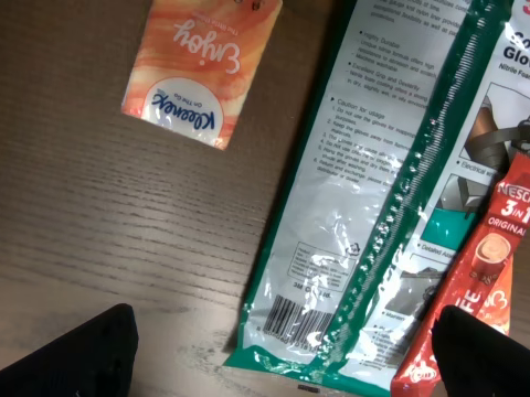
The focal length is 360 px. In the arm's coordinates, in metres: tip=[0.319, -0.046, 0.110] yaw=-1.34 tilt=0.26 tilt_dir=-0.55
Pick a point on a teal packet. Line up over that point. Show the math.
Teal packet: pixel (347, 280)
Going straight down, the gripper lands at: (241, 200)
Error right in the image ≈ 0.058 m
Error up in the image ≈ -0.042 m
Image right, in the arm's axes = (cos(yaw), sin(yaw)) = (cos(-1.34), sin(-1.34)) = (0.229, -0.973)
Image up, in the arm's axes = (-sin(yaw), cos(yaw)) = (0.973, 0.229)
Move = error right * image right + error up * image up = 0.058 * (0.229, -0.973) + (-0.042) * (0.973, 0.229) = (-0.028, -0.066) m
Target = tip + move = (0.319, -0.046) + (-0.028, -0.066) = (0.291, -0.112) m
Length of the move = sqrt((-0.028)^2 + (-0.066)^2) = 0.072 m
Lined up before moving (within 0.02 m)? 0.072 >= 0.02, so no
